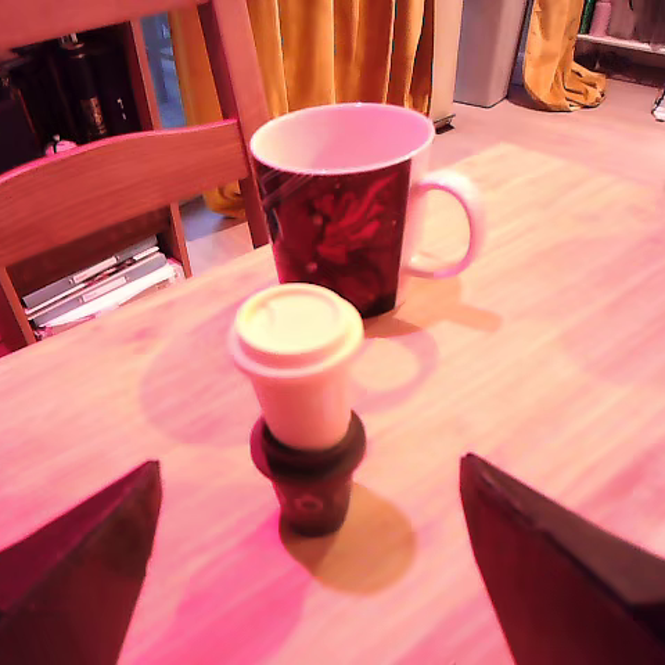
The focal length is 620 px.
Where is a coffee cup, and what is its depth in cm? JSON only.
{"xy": [342, 204], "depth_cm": 25.9}
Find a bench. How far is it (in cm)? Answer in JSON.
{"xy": [583, 359], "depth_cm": 26.7}
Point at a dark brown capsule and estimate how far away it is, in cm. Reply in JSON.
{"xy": [308, 478], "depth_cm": 18.2}
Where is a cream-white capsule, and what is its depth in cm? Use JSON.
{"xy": [298, 362], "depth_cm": 15.8}
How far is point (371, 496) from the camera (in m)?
0.222
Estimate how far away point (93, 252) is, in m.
1.329
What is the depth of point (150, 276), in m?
1.399
